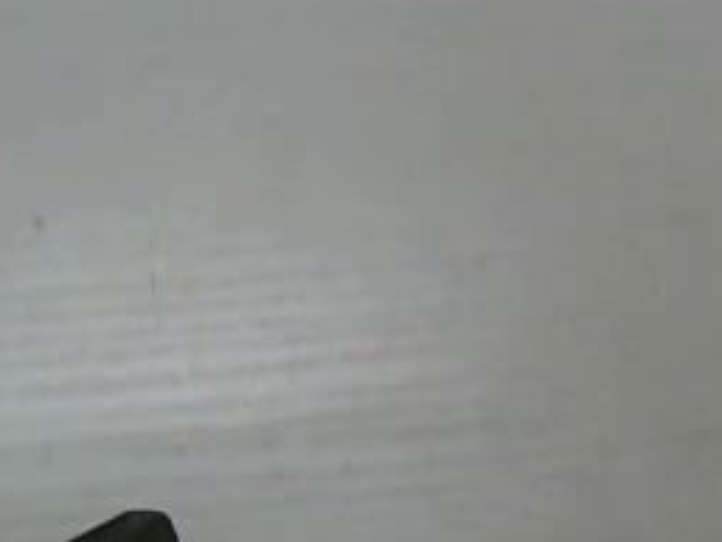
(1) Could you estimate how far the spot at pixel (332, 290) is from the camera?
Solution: 21.1 centimeters
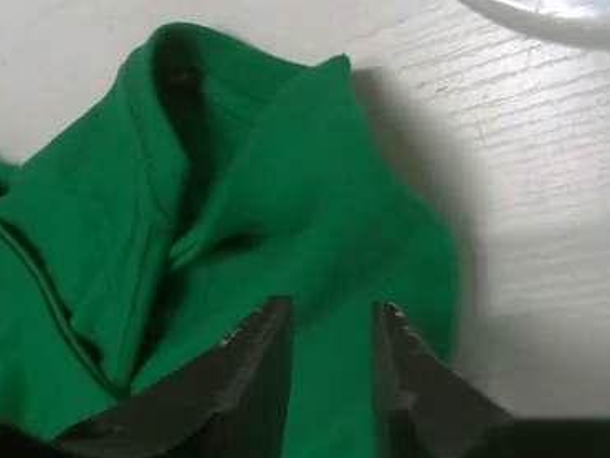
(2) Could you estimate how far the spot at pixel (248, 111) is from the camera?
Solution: 22.1 centimeters
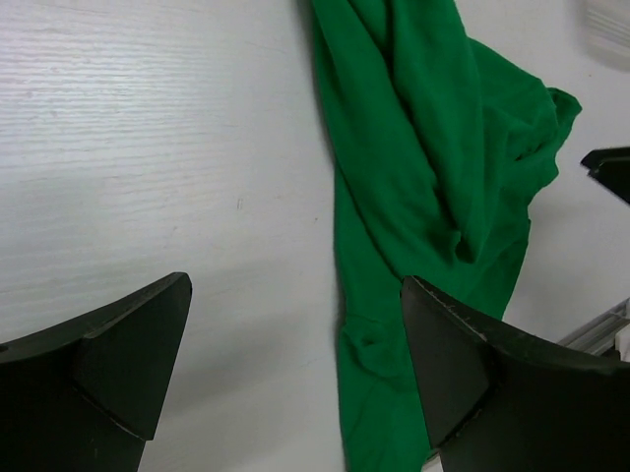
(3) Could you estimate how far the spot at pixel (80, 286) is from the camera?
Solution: 18.0 centimeters
